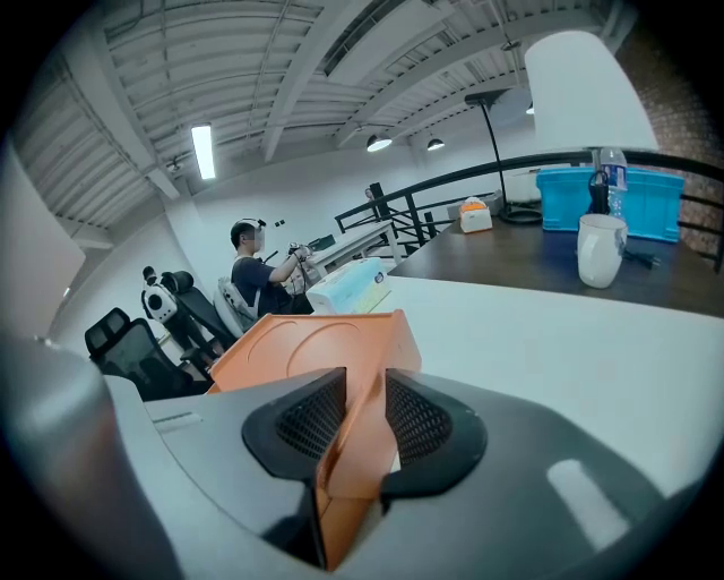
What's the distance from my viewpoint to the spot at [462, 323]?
20.5 centimetres.
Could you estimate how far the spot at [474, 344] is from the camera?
17.0 centimetres.
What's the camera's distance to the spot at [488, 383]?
12.8 centimetres.
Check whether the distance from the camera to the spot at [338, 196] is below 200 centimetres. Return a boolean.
False
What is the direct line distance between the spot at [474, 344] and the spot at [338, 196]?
433.6 centimetres.
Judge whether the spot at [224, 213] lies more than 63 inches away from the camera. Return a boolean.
True
